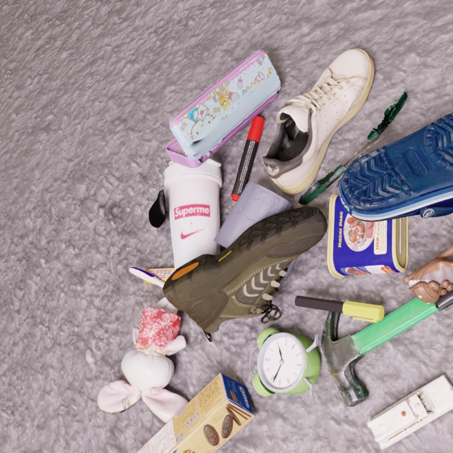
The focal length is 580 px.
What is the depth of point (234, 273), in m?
0.728
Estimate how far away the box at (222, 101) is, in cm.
90.5
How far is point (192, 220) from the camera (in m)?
0.877
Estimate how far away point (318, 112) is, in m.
0.807
